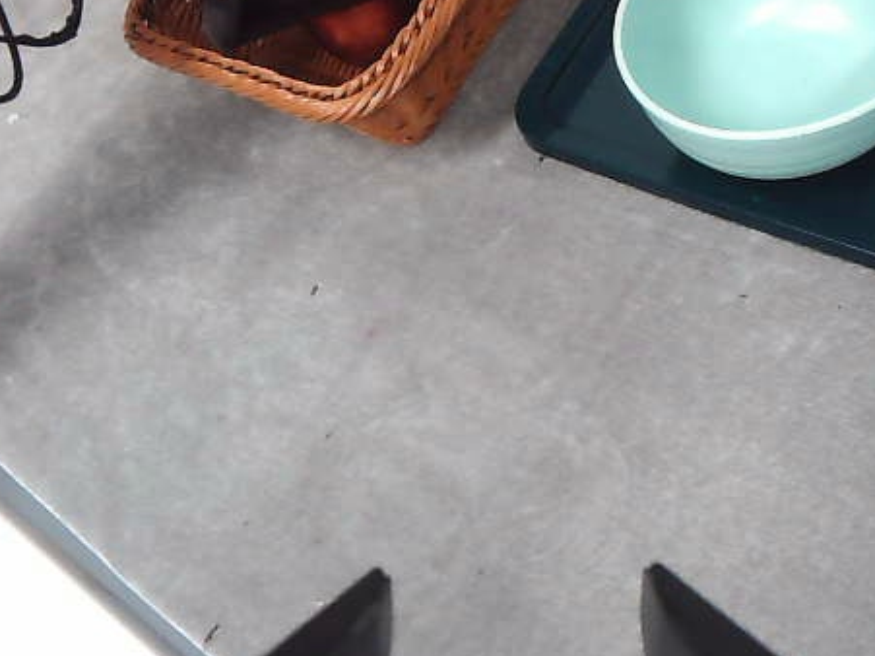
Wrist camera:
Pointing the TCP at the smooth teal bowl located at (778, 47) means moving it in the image up.
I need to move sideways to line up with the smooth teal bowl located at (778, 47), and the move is 11.1 cm to the right.
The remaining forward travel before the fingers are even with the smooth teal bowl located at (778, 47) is 28.8 cm.
